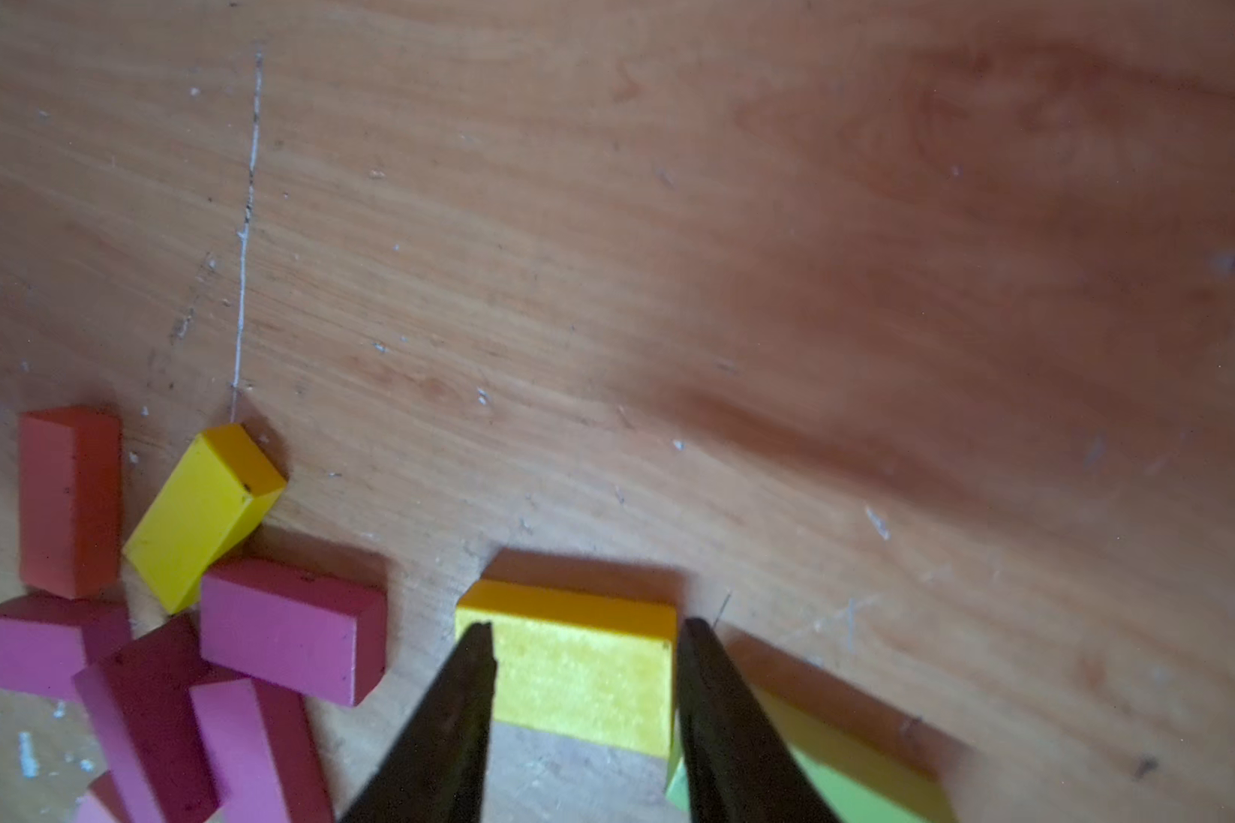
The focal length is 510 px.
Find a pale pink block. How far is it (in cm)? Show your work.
Pixel: (265, 764)
Edge pixels: (210, 764), (310, 736)
Size in the image = √((310 - 210)² + (764 - 736)²) = 104 px
Physical size ≈ 3.4 cm
Depth = focal length · physical size / size in the image = 510 · 3.4 / 104 = 16.7 cm
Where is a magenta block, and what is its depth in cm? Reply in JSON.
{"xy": [295, 627], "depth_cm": 16.1}
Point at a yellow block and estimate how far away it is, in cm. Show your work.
Pixel: (215, 499)
Edge pixels: (145, 581), (255, 445)
Size in the image = √((255 - 145)² + (581 - 445)²) = 175 px
Physical size ≈ 6.2 cm
Depth = focal length · physical size / size in the image = 510 · 6.2 / 175 = 18.1 cm
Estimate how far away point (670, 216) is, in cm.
13.4
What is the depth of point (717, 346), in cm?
13.2
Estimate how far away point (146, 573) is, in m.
0.18
